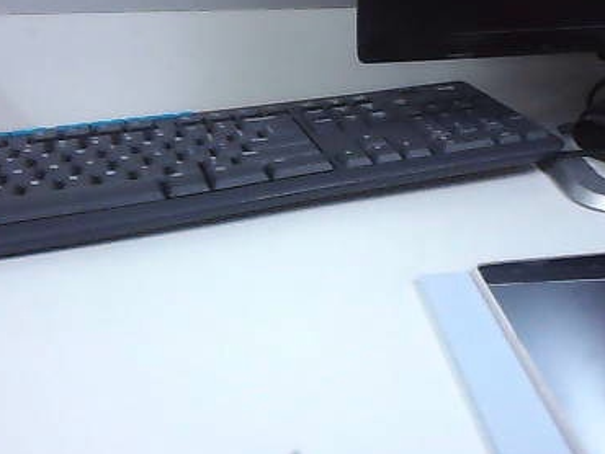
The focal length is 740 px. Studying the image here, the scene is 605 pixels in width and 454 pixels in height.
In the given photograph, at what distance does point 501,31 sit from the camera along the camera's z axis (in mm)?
415

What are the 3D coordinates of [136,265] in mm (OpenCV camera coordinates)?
(-83, 19, 383)

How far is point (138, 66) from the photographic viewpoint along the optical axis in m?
0.574

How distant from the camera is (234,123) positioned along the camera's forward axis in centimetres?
49.4

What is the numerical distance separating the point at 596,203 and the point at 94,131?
316 millimetres

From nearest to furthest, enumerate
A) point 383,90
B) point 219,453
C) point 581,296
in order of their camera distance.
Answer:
1. point 219,453
2. point 581,296
3. point 383,90

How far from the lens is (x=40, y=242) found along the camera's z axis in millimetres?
390

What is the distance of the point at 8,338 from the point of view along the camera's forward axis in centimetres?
33.1

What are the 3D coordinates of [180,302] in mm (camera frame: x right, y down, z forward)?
(-56, 35, 351)

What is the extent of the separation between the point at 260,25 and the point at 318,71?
0.183ft

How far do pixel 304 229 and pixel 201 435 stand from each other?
0.159 meters

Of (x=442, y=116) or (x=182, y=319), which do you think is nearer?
(x=182, y=319)

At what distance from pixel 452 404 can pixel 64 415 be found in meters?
0.146

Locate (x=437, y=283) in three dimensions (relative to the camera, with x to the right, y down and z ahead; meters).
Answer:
(0.065, 0.027, 0.354)

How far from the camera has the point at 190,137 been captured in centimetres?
47.2

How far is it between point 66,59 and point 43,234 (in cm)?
22.6

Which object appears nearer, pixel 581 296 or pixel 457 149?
pixel 581 296

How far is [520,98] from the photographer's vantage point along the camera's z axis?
578 mm

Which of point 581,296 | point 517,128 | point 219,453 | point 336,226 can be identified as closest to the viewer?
point 219,453

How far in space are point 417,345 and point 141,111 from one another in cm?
35.4

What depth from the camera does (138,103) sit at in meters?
0.585

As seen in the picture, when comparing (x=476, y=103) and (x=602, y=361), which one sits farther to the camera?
(x=476, y=103)

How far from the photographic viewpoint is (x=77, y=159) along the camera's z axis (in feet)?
1.470
